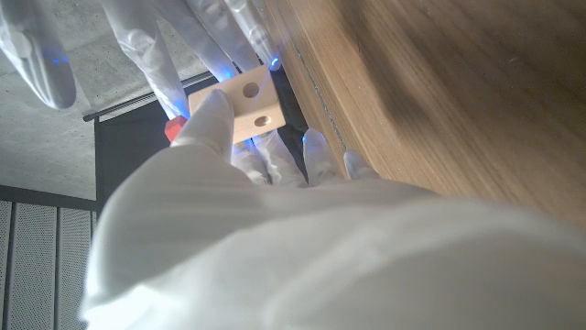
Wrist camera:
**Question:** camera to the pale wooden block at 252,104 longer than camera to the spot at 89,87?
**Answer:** no

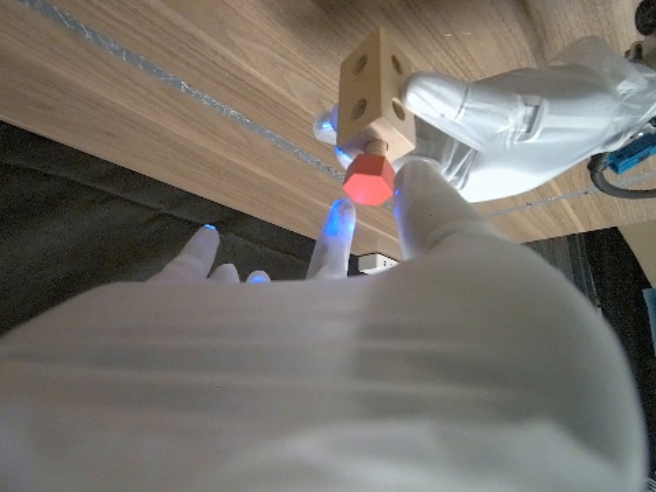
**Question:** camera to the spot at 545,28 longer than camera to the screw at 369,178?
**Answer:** yes

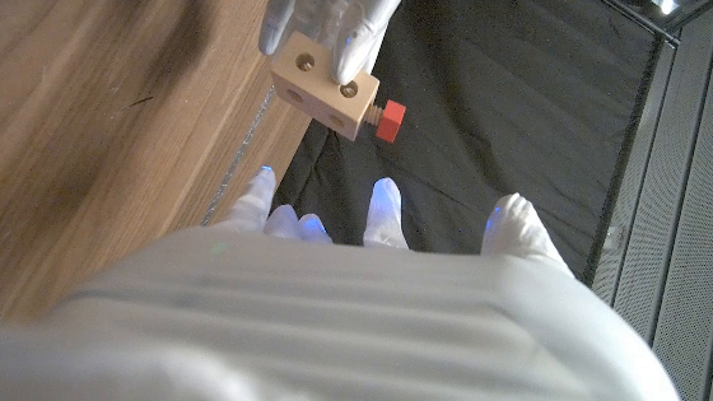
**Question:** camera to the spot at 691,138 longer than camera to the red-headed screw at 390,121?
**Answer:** yes

